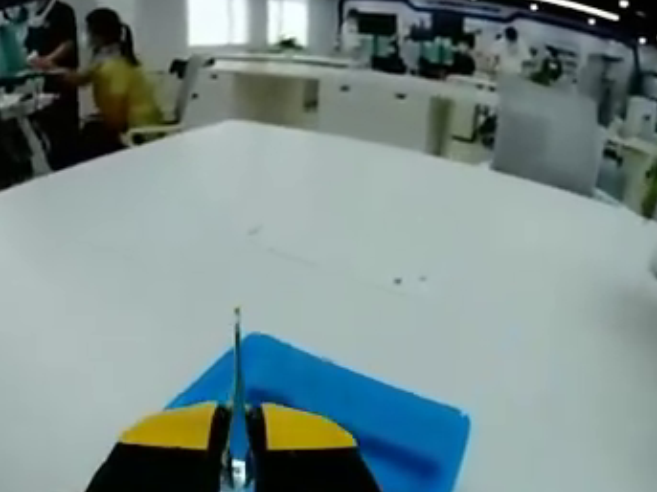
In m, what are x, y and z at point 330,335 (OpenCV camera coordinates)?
(0.004, 0.083, 0.372)

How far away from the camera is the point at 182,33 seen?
372.9 cm

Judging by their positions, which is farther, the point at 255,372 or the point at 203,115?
the point at 203,115

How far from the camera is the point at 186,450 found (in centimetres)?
7.4

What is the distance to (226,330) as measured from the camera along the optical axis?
360 millimetres

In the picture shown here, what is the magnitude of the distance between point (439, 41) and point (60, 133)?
473.5 cm

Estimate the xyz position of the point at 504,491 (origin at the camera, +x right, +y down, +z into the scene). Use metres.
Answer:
(0.137, 0.175, 0.234)

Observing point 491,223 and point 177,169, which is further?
point 177,169

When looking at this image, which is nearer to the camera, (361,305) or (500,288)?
(361,305)

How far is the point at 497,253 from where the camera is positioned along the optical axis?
0.54 m

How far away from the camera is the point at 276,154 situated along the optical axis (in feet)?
2.82

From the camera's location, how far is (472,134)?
4267 mm

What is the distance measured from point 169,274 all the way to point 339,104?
2.41 meters

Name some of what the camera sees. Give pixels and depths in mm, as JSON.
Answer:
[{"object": "container", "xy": [399, 435], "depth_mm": 257}]

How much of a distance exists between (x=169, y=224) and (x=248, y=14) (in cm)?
579.4

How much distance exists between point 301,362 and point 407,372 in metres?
0.11

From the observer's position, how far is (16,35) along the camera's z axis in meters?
1.09

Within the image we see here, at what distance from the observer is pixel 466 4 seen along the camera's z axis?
4.51 m
